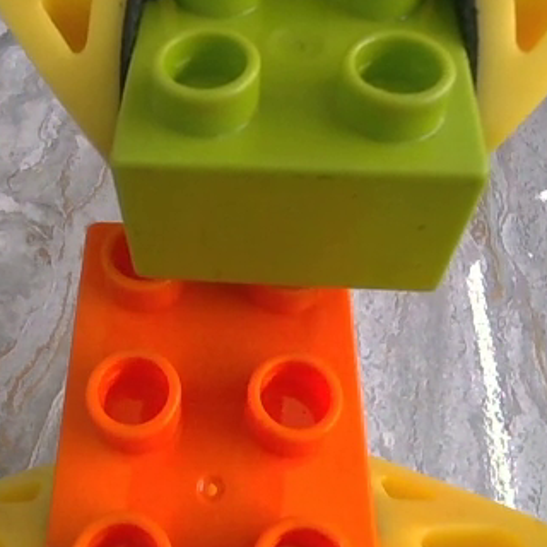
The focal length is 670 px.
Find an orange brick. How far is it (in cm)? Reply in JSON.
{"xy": [214, 525], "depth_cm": 6.3}
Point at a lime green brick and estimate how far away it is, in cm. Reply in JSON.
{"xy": [298, 137], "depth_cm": 5.6}
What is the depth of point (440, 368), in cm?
22.8
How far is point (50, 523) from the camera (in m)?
0.063
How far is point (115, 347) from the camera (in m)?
0.072
